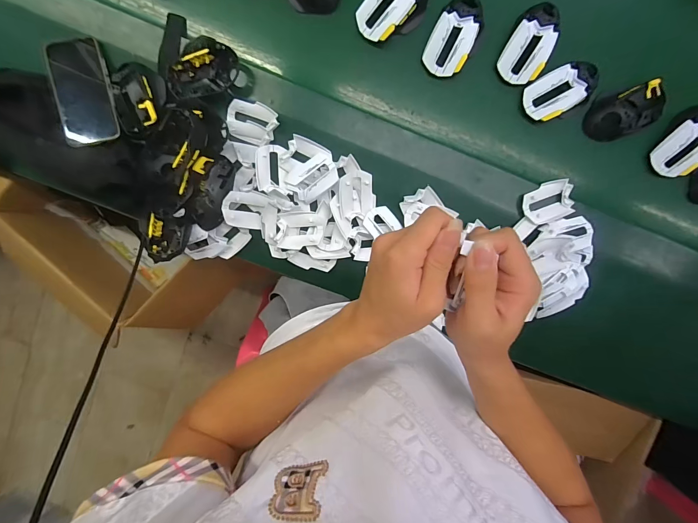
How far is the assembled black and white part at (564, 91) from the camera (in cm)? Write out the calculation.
Edges: (524, 111), (597, 69)
Real size ≈ 13.3 cm
Apparent size = √((597 − 524)² + (111 − 69)²) = 84 px
Focal length ≈ 330 px
Distance from the camera = focal length × real size / apparent size = 330 × 13.3 / 84 = 52.2 cm
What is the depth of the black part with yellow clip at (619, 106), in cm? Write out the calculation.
Edges: (581, 129), (666, 98)
Real size ≈ 14.3 cm
Apparent size = √((666 − 581)² + (129 − 98)²) = 90 px
Distance from the camera = focal length × real size / apparent size = 330 × 14.3 / 90 = 52.4 cm
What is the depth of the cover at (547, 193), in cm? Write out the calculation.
Edges: (521, 202), (574, 202)
Real size ≈ 8.7 cm
Apparent size = 574 − 521 = 53 px
Distance from the camera = focal length × real size / apparent size = 330 × 8.7 / 53 = 54.2 cm
